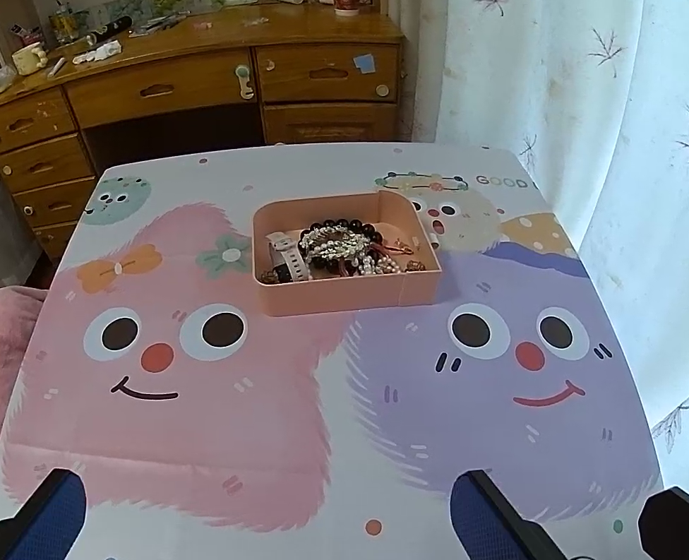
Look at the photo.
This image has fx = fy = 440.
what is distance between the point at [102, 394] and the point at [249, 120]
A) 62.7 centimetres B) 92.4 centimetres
B)
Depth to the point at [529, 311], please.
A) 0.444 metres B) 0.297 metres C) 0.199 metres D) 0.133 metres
A)
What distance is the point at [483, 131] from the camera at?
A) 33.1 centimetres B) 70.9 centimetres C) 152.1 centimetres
B)
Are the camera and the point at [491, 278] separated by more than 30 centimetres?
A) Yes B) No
A)
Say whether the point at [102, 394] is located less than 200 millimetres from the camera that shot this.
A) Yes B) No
B)
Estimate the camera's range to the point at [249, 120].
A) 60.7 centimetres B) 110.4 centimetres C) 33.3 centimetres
B)
